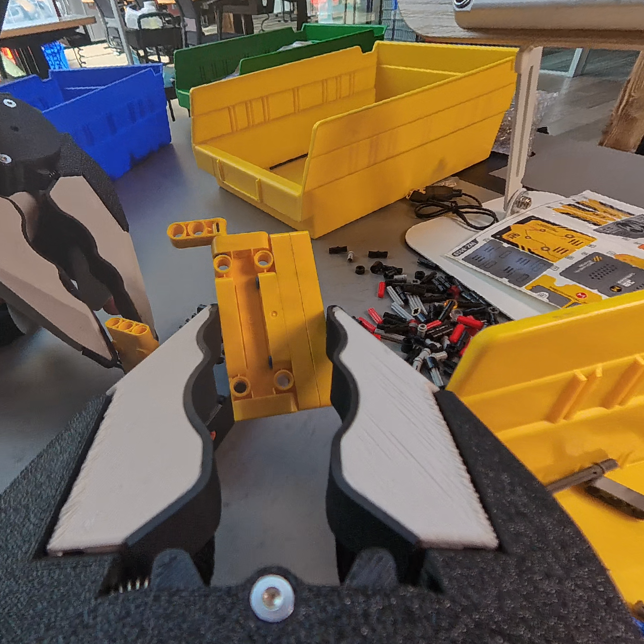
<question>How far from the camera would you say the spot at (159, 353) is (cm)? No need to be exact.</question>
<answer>10</answer>
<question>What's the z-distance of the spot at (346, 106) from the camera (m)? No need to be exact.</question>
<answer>0.56</answer>
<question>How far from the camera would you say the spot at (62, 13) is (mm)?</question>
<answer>2353</answer>
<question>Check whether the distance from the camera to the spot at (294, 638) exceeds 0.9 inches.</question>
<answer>Yes.</answer>
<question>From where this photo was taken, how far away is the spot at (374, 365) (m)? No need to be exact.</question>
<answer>0.11</answer>
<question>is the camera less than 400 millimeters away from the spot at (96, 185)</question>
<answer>Yes.</answer>
